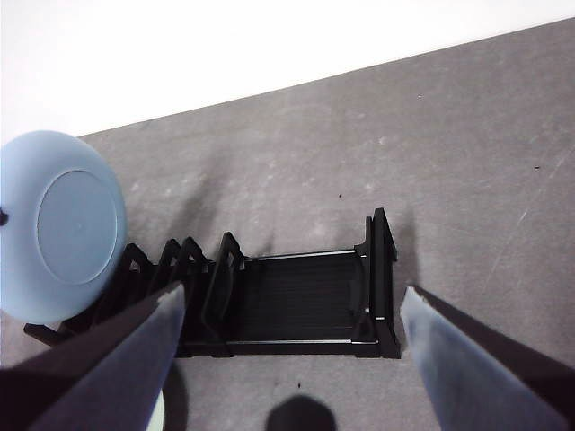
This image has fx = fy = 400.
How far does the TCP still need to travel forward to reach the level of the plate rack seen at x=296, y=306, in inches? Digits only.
10

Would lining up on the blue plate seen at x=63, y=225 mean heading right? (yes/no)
No

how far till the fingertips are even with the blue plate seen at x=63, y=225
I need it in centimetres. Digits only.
23

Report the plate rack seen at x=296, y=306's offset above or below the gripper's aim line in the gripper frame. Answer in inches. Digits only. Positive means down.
7

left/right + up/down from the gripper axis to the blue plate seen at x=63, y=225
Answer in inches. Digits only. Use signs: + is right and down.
(-8, 3)

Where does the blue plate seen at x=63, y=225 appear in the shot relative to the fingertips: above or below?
Above

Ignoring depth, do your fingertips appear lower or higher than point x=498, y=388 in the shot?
Higher

